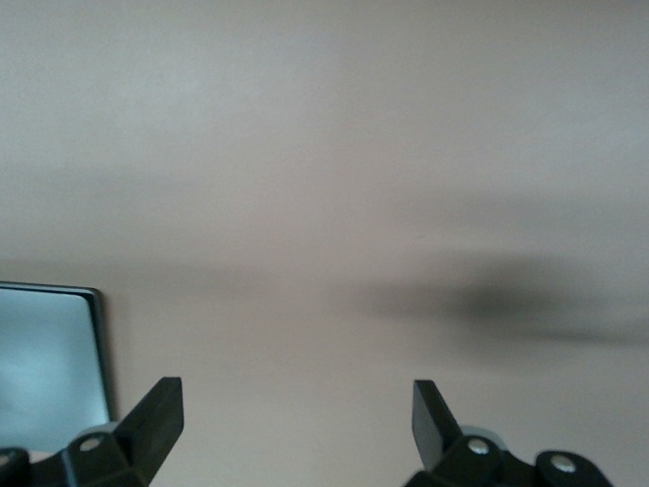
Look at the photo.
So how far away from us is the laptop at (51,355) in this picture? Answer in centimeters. 43.0 cm
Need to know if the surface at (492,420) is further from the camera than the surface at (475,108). Yes
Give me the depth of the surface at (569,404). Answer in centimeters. 40.1 cm
